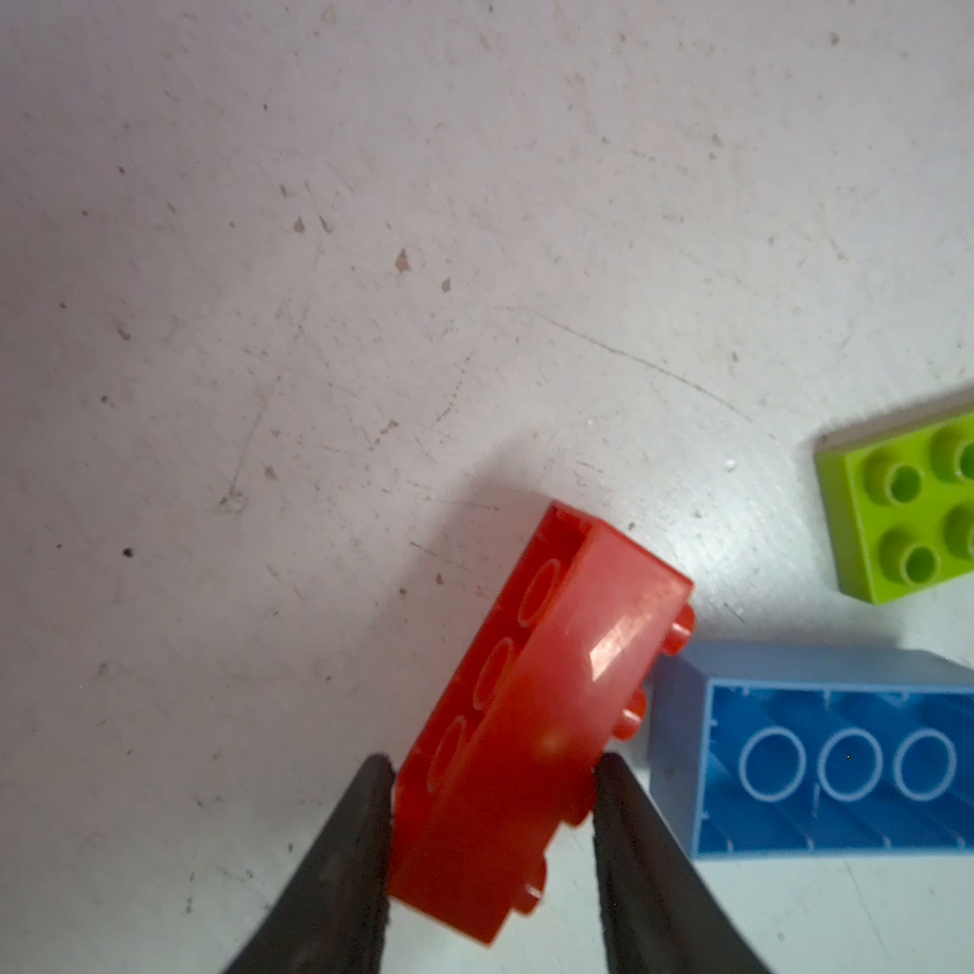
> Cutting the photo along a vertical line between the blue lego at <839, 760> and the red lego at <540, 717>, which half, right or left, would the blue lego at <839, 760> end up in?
Right
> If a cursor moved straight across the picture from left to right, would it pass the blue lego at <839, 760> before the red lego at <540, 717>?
No
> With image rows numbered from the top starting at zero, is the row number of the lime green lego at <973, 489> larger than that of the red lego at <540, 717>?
No
